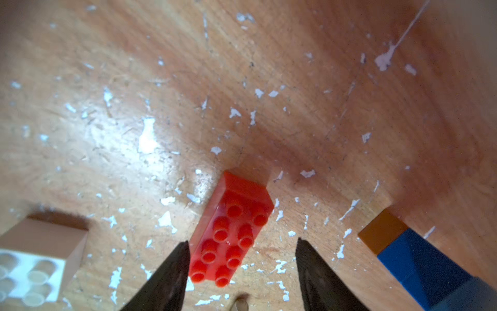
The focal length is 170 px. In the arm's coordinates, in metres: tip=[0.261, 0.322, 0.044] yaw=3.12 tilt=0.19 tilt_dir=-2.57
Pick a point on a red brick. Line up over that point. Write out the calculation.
Red brick: at (236, 228)
Going straight down, the gripper lands at: (243, 242)
Gap right in the image ≈ -0.003 m
Gap up in the image ≈ 0.008 m
Image right, in the arm's axes = (cos(yaw), sin(yaw)) = (cos(3.12), sin(3.12)) = (-1.000, 0.022)
Image up, in the arm's axes = (-sin(yaw), cos(yaw)) = (-0.022, -1.000)
Move = gap right * image right + gap up * image up = -0.003 * (-1.000, 0.022) + 0.008 * (-0.022, -1.000) = (0.003, -0.008) m
New position = tip + move = (0.261, 0.322) + (0.003, -0.008) = (0.264, 0.314) m
Length of the move = sqrt(0.003^2 + (-0.008)^2) = 0.009 m
Lined up before moving (within 0.02 m)? 0.009 < 0.02, so yes
